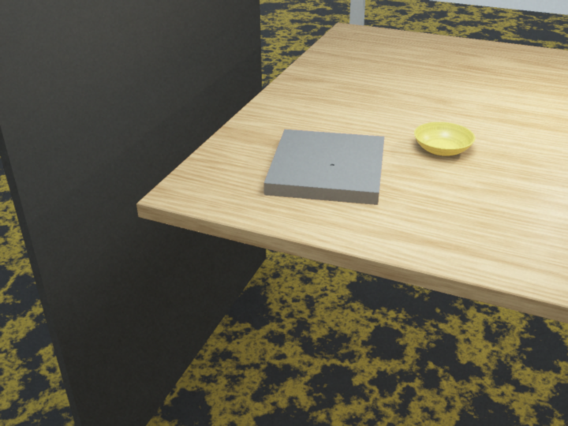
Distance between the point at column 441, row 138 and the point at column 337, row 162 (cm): 25 centimeters
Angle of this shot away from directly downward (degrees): 56 degrees
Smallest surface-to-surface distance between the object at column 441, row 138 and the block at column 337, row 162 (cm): 6 centimeters
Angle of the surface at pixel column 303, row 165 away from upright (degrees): 90 degrees
